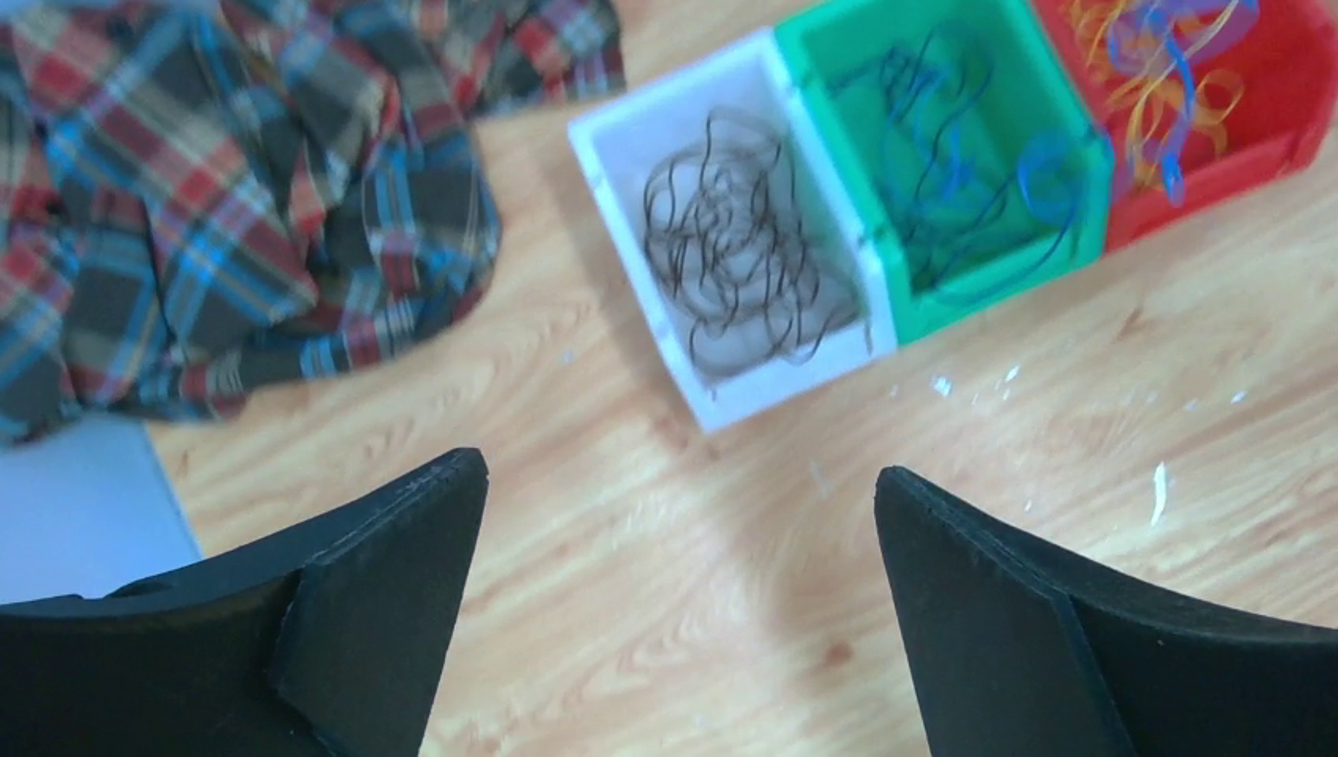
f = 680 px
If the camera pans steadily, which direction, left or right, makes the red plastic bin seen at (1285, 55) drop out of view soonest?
left
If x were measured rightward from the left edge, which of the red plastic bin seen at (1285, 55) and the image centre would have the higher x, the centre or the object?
the object
